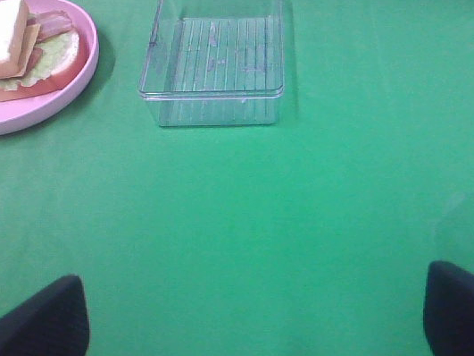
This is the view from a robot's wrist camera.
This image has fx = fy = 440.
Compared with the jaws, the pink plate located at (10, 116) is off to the left.
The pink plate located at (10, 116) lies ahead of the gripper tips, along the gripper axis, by 34.6 cm.
